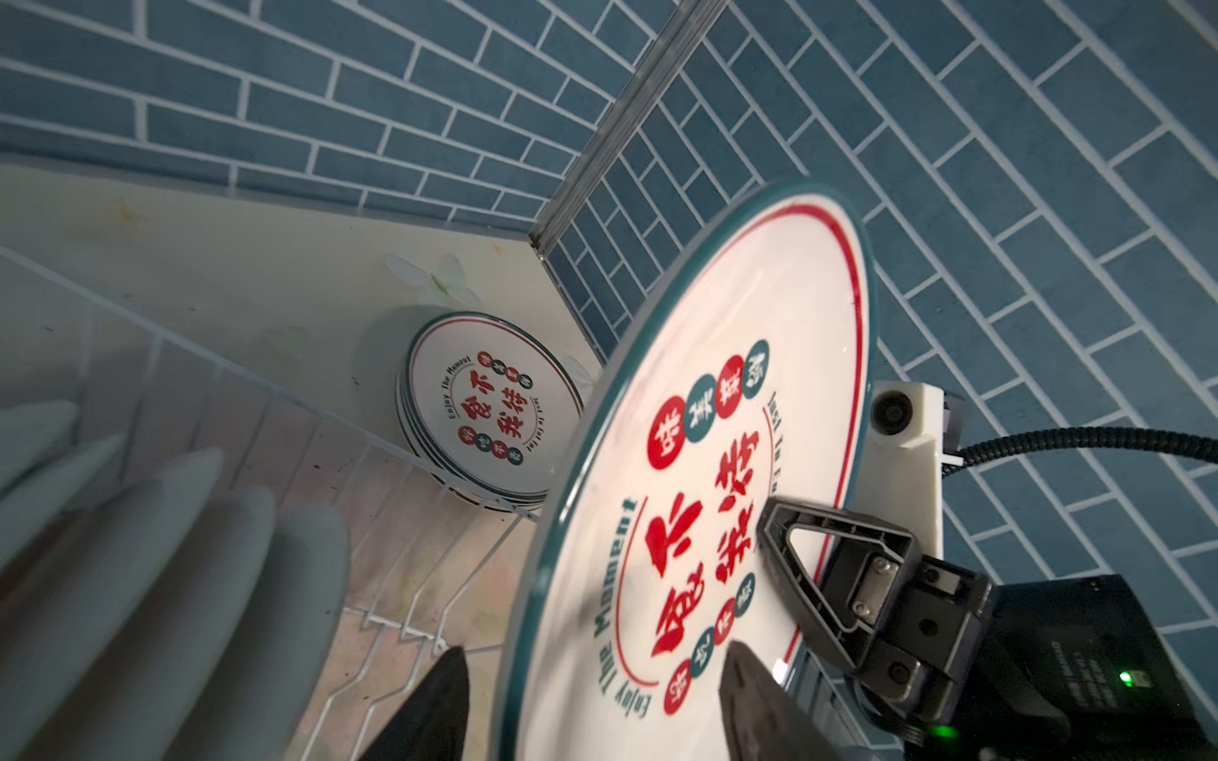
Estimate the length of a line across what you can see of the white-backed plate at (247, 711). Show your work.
Real size ≈ 3.0 cm
Opposite edges: (237, 627), (321, 668)
Size in the image = √((321 − 237)² + (668 − 627)²) = 93 px
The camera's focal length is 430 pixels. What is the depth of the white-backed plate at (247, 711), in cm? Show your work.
Distance = focal length × real size ÷ size in the image = 430 × 3.0 ÷ 93 = 13.9 cm
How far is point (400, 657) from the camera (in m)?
0.302
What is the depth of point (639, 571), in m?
0.112
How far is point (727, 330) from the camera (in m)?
0.113
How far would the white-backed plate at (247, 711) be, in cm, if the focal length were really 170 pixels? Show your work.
Distance = focal length × real size ÷ size in the image = 170 × 3.0 ÷ 93 = 5.5 cm
